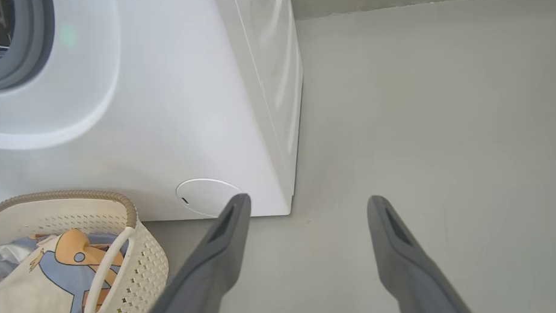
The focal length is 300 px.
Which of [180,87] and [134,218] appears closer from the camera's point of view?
[180,87]

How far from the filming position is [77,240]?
41.2 cm

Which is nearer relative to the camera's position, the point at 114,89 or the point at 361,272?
the point at 114,89

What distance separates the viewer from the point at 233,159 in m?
0.356

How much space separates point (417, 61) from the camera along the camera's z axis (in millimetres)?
675

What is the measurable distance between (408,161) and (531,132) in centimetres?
21.5

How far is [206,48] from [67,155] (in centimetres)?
26.2

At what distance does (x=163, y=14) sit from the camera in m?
0.230

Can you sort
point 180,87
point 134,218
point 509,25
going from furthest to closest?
point 509,25 → point 134,218 → point 180,87

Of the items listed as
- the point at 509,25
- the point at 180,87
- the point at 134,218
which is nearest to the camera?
the point at 180,87

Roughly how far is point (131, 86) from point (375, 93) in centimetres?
49.0

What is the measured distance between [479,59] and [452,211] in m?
0.419

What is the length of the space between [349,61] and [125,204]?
0.590 m

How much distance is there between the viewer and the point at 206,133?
0.328 meters

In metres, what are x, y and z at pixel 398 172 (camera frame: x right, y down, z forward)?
(0.199, 0.027, 0.480)

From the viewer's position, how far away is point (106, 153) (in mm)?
373

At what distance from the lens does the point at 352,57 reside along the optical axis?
74.3cm

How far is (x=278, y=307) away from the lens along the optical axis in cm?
38.6

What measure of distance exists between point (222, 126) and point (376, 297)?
0.915 ft

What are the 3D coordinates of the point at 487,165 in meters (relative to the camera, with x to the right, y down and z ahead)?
(0.333, 0.015, 0.448)

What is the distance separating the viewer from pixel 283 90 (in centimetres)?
43.8

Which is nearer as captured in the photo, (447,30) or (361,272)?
(361,272)

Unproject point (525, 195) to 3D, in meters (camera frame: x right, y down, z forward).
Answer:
(0.357, 0.057, 0.401)
